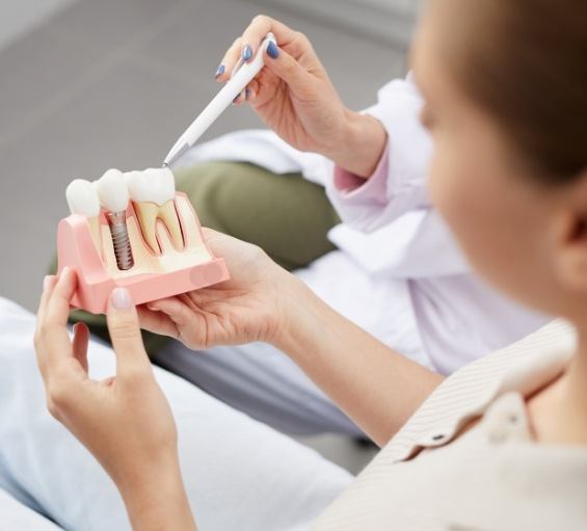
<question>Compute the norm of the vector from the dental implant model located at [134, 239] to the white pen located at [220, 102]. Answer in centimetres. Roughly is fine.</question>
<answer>10 centimetres</answer>
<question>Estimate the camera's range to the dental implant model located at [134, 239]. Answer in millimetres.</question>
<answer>Estimated at 835 millimetres.</answer>
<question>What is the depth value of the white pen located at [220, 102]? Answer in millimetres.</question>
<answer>Maybe 867 millimetres.</answer>
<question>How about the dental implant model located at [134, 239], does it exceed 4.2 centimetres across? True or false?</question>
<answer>true</answer>
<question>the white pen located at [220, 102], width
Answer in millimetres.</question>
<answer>Approximately 9 millimetres.</answer>
